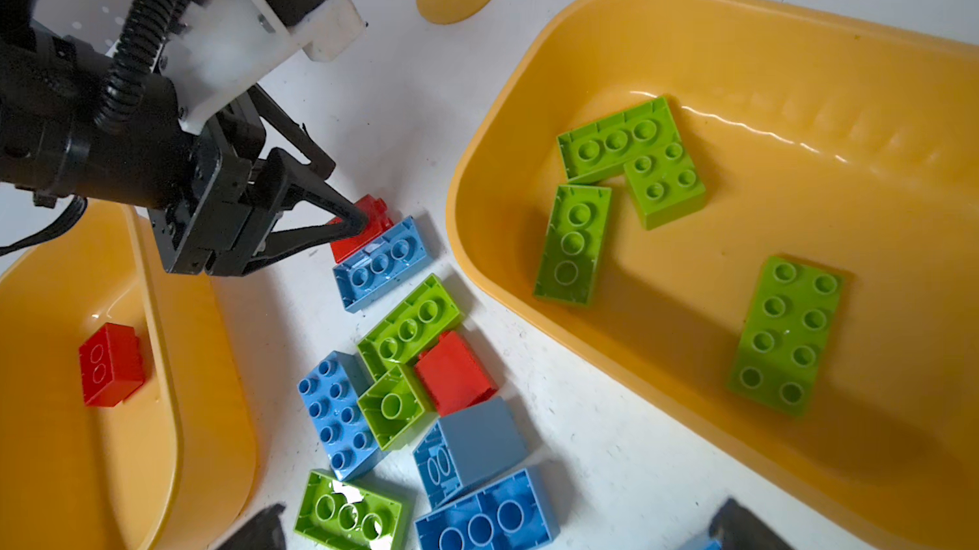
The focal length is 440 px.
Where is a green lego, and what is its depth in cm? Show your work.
Pixel: (794, 306)
Opposite edges: (764, 404), (806, 266)
Size in pixels = √((806 − 764)² + (404 − 266)²) = 144 px
True size ≈ 6.3 cm
Depth = focal length × true size ÷ size in pixels = 440 × 6.3 ÷ 144 = 19.2 cm
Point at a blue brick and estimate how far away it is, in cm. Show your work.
Pixel: (395, 255)
Opposite edges: (340, 293), (421, 239)
Size in pixels = √((421 − 340)² + (293 − 239)²) = 97 px
True size ≈ 6.2 cm
Depth = focal length × true size ÷ size in pixels = 440 × 6.2 ÷ 97 = 28.1 cm
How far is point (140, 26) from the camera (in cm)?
14.7
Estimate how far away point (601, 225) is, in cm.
23.5
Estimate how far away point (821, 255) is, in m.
0.211
